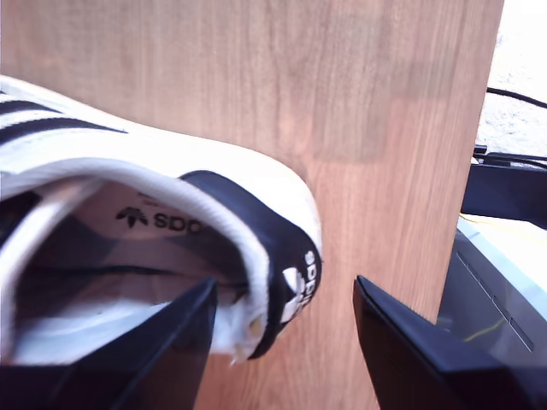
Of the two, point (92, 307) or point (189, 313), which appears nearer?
point (189, 313)

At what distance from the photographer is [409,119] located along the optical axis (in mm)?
196

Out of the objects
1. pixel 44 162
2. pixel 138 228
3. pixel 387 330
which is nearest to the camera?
pixel 387 330

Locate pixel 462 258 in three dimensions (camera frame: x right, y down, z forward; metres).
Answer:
(0.349, 0.102, 0.741)

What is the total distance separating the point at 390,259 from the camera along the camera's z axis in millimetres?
218

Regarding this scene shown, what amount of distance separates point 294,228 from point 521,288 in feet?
1.588

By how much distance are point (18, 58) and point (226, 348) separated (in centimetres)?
19.5

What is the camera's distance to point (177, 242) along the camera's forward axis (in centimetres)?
20.3

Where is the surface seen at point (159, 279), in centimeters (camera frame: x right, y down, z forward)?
(-6.0, 3.8, 19.7)

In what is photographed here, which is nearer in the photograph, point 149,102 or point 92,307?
point 92,307

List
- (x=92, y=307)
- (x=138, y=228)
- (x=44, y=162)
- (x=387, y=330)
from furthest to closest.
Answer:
(x=138, y=228) > (x=92, y=307) > (x=44, y=162) > (x=387, y=330)

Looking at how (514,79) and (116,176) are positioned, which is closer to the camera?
(116,176)

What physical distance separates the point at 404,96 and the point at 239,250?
11.9 cm

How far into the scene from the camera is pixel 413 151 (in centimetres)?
20.0

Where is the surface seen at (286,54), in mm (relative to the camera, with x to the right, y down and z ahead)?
(4, -75, 194)

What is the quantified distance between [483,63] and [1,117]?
0.216 meters

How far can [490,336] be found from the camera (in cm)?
60.1

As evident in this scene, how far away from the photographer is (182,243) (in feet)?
0.665

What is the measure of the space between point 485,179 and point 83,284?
0.819m

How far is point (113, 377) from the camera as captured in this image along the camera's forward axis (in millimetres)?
67

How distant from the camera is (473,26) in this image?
0.594 ft

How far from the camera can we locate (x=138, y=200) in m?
0.197

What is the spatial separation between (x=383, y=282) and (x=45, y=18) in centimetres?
23.2
